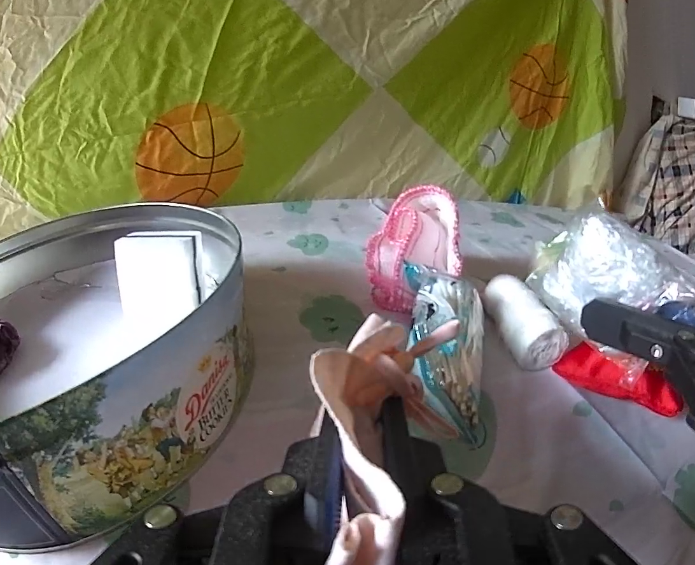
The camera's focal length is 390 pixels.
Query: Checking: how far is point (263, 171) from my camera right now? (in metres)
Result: 0.504 meters, roughly.
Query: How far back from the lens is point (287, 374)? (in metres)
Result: About 0.210 meters from the camera.
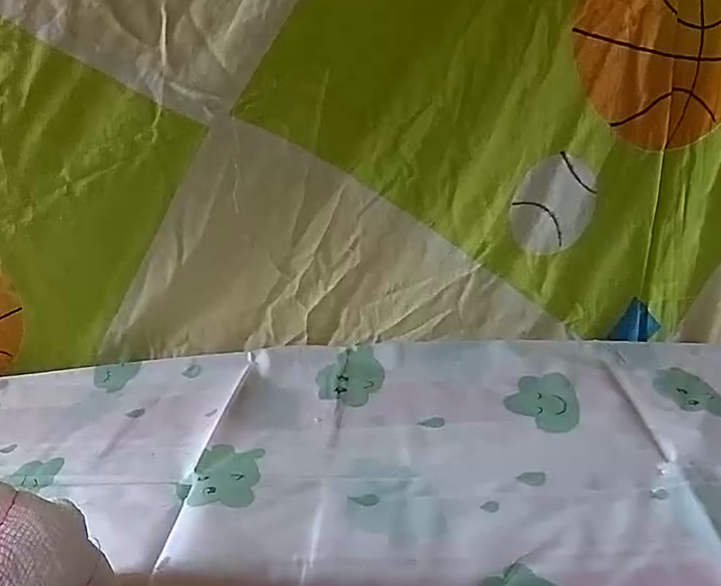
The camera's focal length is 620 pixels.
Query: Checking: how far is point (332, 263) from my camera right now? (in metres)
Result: 0.428 meters, roughly.
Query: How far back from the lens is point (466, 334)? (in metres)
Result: About 0.433 meters from the camera.
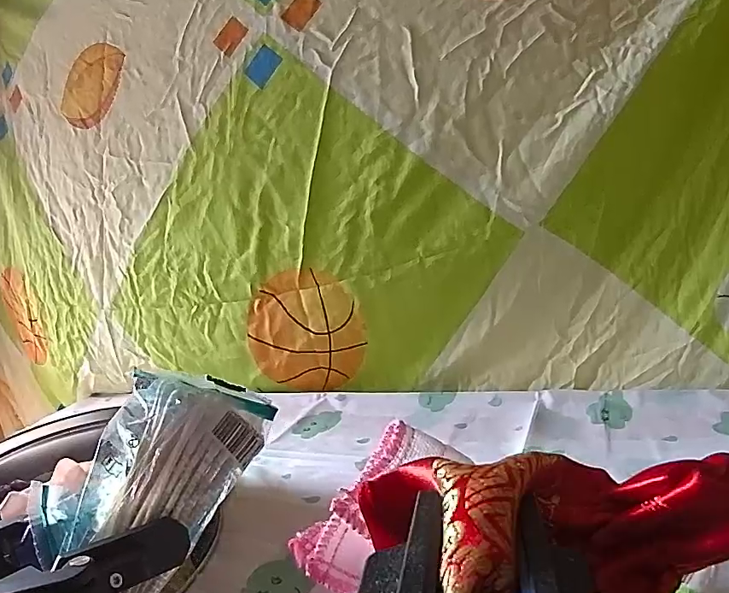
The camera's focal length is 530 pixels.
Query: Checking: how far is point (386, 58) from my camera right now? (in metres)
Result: 0.481 meters, roughly.
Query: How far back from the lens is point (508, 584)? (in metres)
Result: About 0.080 meters from the camera.
